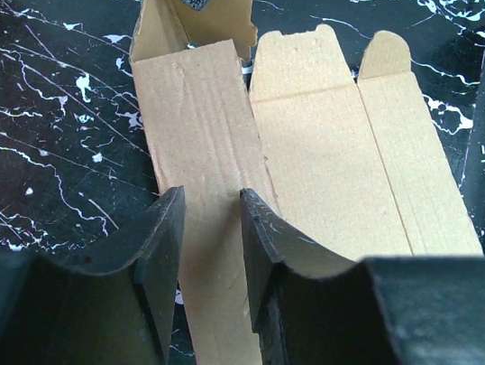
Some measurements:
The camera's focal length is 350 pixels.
Along where the gripper points, the separation between its tips and the cardboard @ column 201, row 134 is 3 cm.
